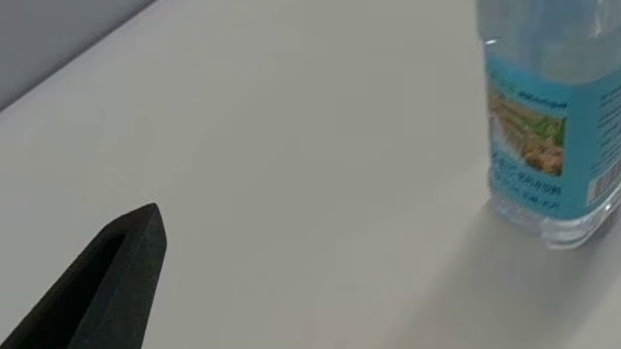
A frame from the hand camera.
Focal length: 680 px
[INFO] pixel (x=452, y=229) depth: 34.1 cm
[INFO] more distant of pixel (x=456, y=302) / pixel (x=280, y=181): pixel (x=280, y=181)
[INFO] excess range of pixel (x=469, y=110) relative to pixel (x=552, y=265): 8.2 cm
[INFO] pixel (x=469, y=110)–pixel (x=280, y=181) distance: 11.6 cm
[INFO] pixel (x=516, y=166) range from camera: 29.4 cm
[INFO] pixel (x=603, y=200) depth from viewpoint: 29.9 cm
[INFO] 3D distance between pixel (x=452, y=229) and pixel (x=456, y=302): 4.3 cm
